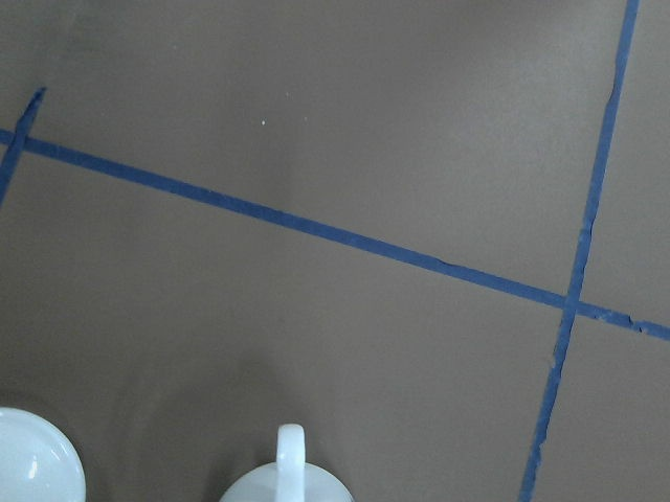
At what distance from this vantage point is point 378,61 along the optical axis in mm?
350

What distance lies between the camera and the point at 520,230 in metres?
0.352

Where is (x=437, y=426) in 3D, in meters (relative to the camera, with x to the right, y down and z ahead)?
(0.069, 0.118, 0.333)

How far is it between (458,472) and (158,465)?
0.648 feet

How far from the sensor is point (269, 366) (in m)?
0.323

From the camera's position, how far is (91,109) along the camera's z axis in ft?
1.055

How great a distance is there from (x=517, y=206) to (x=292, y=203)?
6.40 inches

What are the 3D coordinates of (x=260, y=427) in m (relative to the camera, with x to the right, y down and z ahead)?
(-0.049, 0.113, 0.318)

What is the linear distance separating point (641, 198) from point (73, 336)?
0.411 metres

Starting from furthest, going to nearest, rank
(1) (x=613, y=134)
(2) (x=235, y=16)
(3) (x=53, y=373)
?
(1) (x=613, y=134) → (2) (x=235, y=16) → (3) (x=53, y=373)

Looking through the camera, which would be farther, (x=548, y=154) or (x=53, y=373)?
(x=548, y=154)

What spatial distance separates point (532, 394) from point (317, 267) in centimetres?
17.6

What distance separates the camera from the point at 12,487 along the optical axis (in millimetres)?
287

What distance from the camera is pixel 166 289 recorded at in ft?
1.045

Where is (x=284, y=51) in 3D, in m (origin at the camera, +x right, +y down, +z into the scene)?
(-0.036, -0.142, 0.342)

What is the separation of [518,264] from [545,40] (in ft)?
0.565

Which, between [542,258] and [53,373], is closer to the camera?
[53,373]

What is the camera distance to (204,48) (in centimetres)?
33.5

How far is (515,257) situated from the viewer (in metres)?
0.350

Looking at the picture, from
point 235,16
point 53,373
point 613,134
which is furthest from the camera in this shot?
point 613,134

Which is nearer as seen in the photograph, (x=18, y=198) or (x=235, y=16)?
(x=18, y=198)

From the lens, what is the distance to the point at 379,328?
33.4 cm

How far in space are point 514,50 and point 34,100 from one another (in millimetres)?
338
